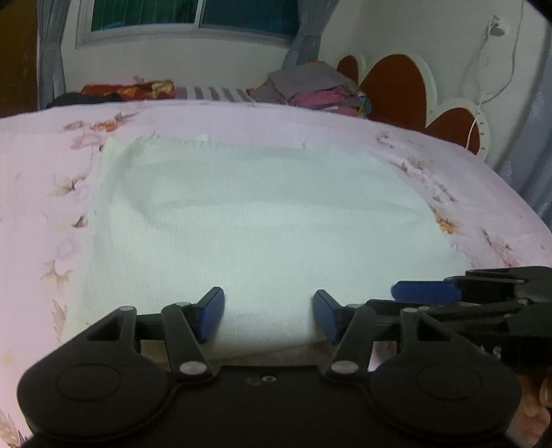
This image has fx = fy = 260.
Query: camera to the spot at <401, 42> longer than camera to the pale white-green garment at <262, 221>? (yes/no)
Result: Yes.
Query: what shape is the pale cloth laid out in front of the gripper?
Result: roughly rectangular
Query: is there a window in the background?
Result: yes, at the back
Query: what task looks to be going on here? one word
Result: folding
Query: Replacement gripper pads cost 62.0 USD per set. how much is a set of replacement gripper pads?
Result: 62.0 USD
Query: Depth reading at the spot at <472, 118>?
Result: 34.4 inches.
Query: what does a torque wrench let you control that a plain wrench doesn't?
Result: It lets you tighten a fastener to a set torque.
